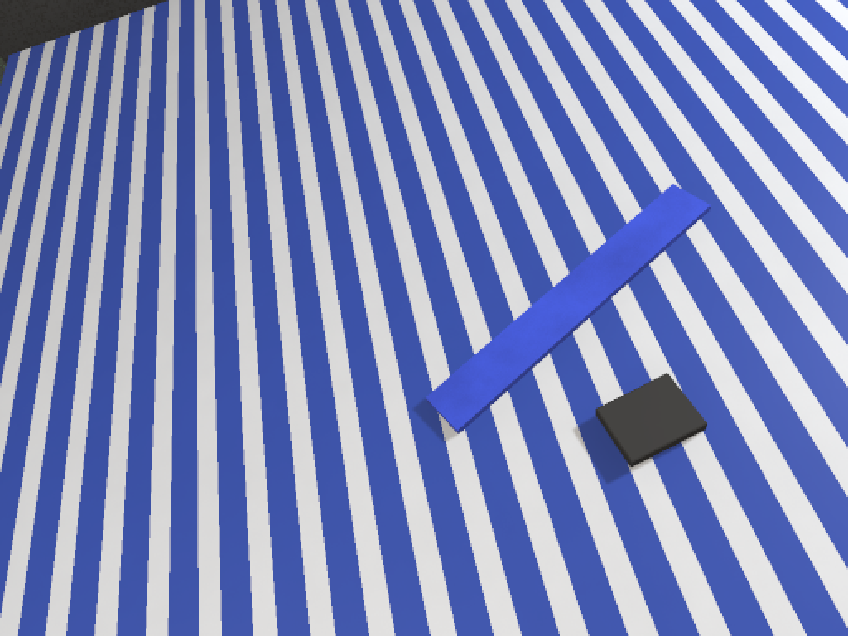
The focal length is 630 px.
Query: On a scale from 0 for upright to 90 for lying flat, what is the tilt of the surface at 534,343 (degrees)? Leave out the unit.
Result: 90
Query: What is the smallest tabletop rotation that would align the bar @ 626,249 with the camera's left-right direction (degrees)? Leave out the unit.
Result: 40
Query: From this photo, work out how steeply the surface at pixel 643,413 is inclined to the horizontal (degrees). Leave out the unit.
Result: 0
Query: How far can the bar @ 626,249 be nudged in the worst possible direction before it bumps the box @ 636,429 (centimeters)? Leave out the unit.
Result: 5.3
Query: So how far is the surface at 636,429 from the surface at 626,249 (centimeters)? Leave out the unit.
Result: 14.2
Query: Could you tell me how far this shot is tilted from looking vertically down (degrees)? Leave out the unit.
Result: 35
